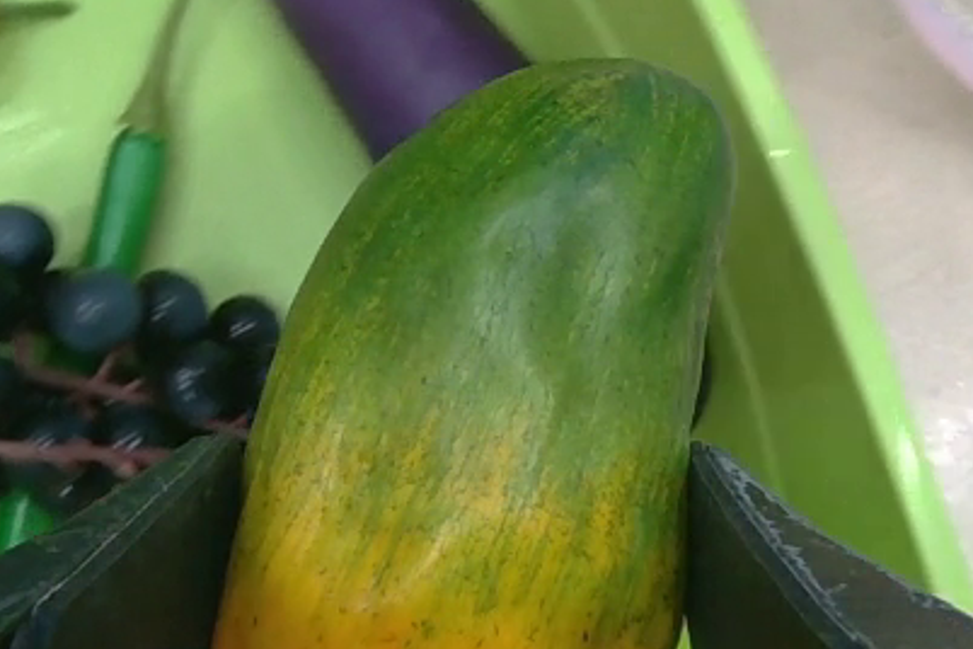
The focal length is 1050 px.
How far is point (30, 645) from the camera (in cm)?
8.1
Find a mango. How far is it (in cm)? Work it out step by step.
Position in the image: (514, 260)
Opposite edges: (249, 441), (684, 492)
Apparent size = sqrt((684 - 249)^2 + (492 - 441)^2) = 438 px
Real size: about 5.4 cm
Depth = focal length * real size / apparent size = 1050 * 5.4 / 438 = 12.9 cm
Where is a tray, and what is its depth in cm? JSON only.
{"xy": [792, 221], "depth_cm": 20.9}
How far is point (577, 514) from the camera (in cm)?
11.6
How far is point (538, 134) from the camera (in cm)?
13.3
